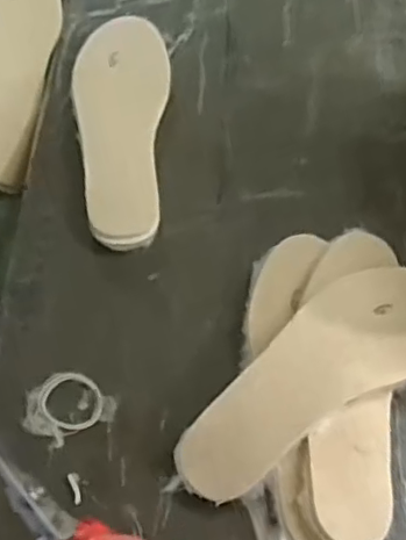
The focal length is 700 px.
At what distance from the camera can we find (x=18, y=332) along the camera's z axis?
59.9 cm

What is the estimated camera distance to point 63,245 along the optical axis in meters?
0.638

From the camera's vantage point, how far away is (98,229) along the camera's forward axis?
64.1cm

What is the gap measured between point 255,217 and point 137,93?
17.7cm

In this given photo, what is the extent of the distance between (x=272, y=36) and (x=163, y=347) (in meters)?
0.384

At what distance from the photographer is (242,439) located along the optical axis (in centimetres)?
51.7

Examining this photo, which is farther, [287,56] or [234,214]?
[287,56]

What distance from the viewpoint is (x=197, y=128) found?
0.715m

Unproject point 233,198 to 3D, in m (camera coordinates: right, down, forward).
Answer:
(0.029, -0.067, 0.680)

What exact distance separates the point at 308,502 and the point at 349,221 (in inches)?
11.35

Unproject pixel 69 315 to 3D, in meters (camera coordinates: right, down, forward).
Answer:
(-0.118, 0.040, 0.609)

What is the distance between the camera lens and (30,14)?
788mm

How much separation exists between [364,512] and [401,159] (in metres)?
0.369

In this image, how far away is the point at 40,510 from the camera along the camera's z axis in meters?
0.268

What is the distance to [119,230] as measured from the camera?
25.36 inches

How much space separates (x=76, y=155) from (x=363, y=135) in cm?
28.7

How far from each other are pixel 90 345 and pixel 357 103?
378 mm

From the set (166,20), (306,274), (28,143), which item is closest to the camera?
(306,274)

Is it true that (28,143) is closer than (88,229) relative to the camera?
No

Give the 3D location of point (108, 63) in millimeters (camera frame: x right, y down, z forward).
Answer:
(-95, -205, 732)

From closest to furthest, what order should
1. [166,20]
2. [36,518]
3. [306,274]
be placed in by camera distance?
[36,518]
[306,274]
[166,20]

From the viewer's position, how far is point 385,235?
66.4cm
